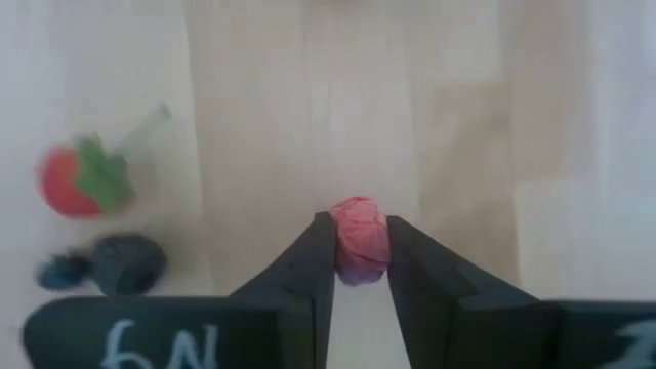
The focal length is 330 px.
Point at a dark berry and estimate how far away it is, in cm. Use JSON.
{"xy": [122, 260], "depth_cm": 11.3}
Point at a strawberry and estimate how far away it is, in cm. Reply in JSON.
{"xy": [76, 179], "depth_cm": 11.5}
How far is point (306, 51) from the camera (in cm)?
14.6
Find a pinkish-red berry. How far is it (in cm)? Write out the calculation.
Pixel: (358, 238)
Endpoints: (355, 197), (367, 282)
Apparent size = sqrt((367 - 355)^2 + (282 - 197)^2) = 86 px
Actual size ≈ 2.7 cm
Distance = focal length * actual size / apparent size = 330 * 2.7 / 86 = 10.4 cm
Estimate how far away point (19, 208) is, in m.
0.125
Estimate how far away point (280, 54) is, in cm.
14.5
